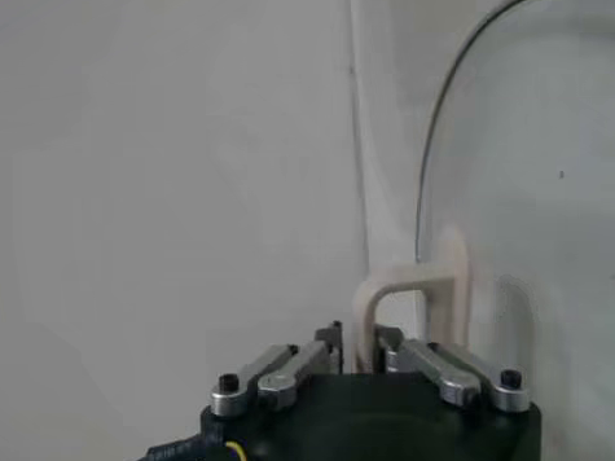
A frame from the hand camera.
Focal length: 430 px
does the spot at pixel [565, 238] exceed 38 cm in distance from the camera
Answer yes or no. No.
